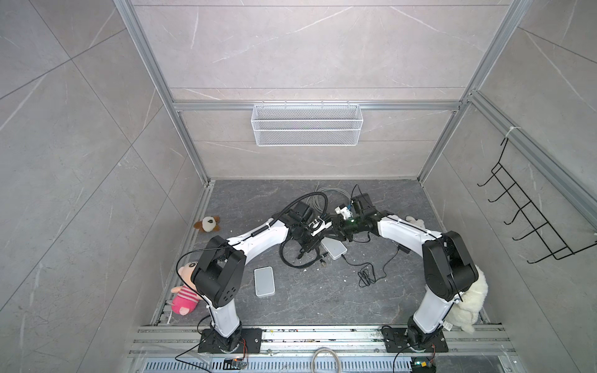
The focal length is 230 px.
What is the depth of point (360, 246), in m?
0.978
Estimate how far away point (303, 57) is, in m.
0.818
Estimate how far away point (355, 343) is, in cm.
75.2
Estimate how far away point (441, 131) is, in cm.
105.8
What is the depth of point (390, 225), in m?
0.640
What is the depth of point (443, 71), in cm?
86.2
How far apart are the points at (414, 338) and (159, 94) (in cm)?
121.8
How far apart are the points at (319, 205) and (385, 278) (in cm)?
43.3
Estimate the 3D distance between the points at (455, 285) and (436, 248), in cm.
8.4
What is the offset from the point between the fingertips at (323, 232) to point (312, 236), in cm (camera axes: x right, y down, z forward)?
-4.7, -0.2, -9.1
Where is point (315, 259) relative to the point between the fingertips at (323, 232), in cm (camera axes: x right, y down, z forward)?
-2.9, 11.5, 4.3
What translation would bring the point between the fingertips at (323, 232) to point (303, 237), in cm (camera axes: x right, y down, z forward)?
-8.0, -0.4, -12.4
